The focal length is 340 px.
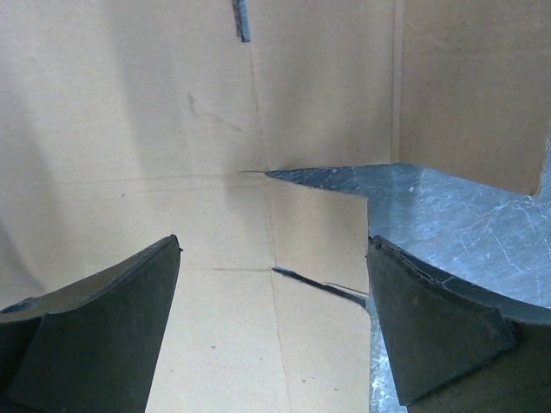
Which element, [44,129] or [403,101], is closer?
[403,101]

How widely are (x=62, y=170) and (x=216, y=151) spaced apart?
0.314ft

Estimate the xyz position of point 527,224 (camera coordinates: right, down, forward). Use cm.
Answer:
(12.1, 0.9, 16.1)

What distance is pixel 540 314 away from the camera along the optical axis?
6.7 centimetres

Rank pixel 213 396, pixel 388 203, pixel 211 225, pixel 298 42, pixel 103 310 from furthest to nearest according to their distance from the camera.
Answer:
pixel 213 396 > pixel 211 225 > pixel 388 203 > pixel 298 42 > pixel 103 310

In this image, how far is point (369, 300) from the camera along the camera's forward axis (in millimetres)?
196

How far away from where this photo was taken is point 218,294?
213 millimetres

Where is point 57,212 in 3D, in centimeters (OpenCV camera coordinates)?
(-13.5, 0.3, 20.8)

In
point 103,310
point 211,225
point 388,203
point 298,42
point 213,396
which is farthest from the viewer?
point 213,396

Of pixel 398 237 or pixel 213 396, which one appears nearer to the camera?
pixel 398 237

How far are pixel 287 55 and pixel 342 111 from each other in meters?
0.035

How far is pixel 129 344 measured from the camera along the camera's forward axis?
0.323 feet

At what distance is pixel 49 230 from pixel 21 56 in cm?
10.3

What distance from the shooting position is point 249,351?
9.10 inches

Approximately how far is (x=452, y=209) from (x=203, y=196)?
12.8cm

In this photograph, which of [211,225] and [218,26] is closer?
[218,26]

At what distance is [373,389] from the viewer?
22.6 cm

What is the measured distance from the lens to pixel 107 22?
0.510 feet

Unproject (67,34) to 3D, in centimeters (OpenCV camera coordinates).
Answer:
(-10.0, -8.3, 16.1)

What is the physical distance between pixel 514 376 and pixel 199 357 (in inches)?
8.68

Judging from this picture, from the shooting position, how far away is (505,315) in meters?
0.066

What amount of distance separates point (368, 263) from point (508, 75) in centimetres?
9.0

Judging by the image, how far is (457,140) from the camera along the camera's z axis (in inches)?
5.65
